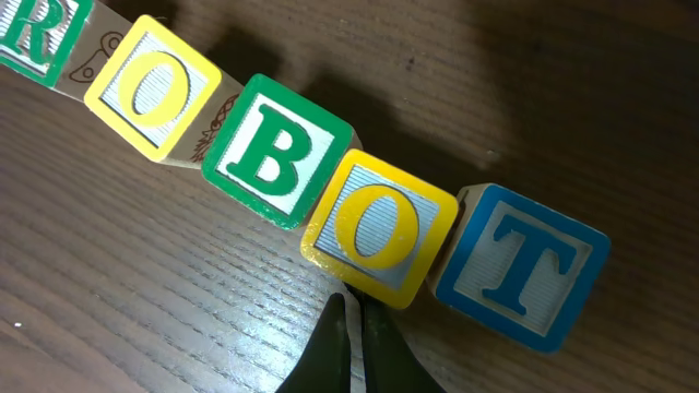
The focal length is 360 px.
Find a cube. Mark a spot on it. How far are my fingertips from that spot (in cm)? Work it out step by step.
Where the fingertips would meet: at (345, 325), depth: about 9.5 cm
Cube: at (282, 142), depth: about 8.7 cm
Forward = object depth - fingertip depth = 8.7 - 9.5 = -0.8 cm
Right of the fingertips: about -1.5 cm
Down from the fingertips: about -4.8 cm
Straight-line distance = sqrt(forward^2 + right^2 + down^2) = sqrt((-0.8)^2 + (-1.5)^2 + (-4.8)^2) = 5.1 cm
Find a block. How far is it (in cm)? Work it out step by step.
Pixel: (382, 219)
Opposite edges: (321, 199), (434, 257)
Size in pixels = sqrt((434 - 321)^2 + (257 - 199)^2) = 127 px
True size: about 3.0 cm
Depth = focal length * true size / size in pixels = 360 * 3.0 / 127 = 8.5 cm
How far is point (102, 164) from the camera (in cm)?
12.6
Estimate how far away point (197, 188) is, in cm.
12.2
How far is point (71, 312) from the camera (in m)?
0.127
